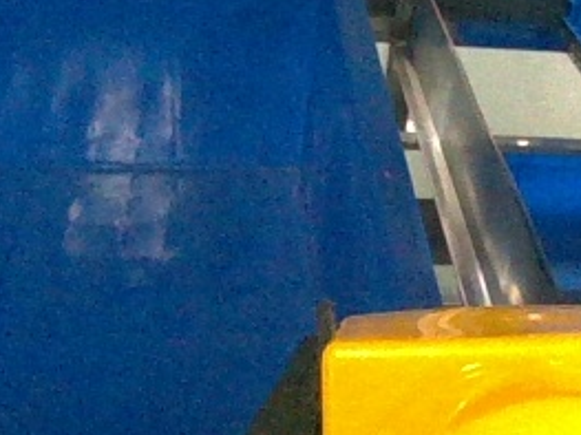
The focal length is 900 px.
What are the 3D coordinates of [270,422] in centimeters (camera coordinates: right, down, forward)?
(-0.1, 1.7, 7.5)

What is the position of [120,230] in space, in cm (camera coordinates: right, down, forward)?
(-10.9, 0.8, 60.0)

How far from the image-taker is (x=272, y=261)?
0.582 m

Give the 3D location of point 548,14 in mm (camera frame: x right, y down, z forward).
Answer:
(308, -244, 1037)

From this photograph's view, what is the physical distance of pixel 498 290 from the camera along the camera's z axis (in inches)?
24.47

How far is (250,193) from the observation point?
633 mm

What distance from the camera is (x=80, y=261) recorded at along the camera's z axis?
1.899ft

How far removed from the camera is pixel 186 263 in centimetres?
57.9

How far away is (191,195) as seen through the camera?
0.629 m

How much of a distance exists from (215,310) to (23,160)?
195 millimetres

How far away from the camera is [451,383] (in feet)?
0.231

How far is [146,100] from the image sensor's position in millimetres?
624

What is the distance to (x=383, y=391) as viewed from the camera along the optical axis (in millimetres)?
72

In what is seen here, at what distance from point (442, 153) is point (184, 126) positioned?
11.15 inches

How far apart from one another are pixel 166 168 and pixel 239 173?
5.2 centimetres
